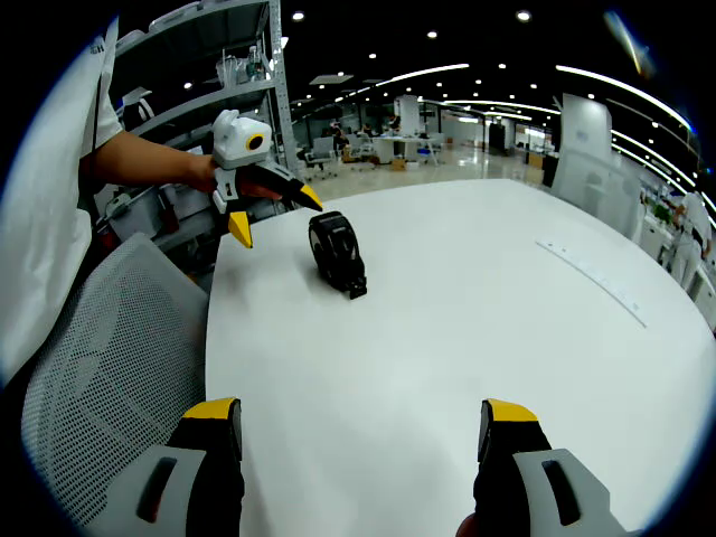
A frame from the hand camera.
[request] depth from camera for point column 166, row 205
Use a full sentence.
[reply] The estimated depth of point column 166, row 205 from the camera is 901 millimetres.
[request] Distance between point column 341, row 453 and point column 406, row 458 please
Use a full sentence.
[reply] The distance separating point column 341, row 453 and point column 406, row 458 is roughly 47 millimetres.
[request] Which is the far one, point column 429, row 405 or point column 406, row 458? Use a full sentence.
[reply] Between point column 429, row 405 and point column 406, row 458, the one lying at greater depth is point column 429, row 405.
[request] Work out how far point column 386, row 201 is from the camera's viewpoint. Use a full sentence.
[reply] Along the camera's viewing axis, point column 386, row 201 is 567 millimetres out.
[request] So is point column 441, row 280 further from the camera than 200 millimetres, would you say? Answer yes or no.
[reply] yes
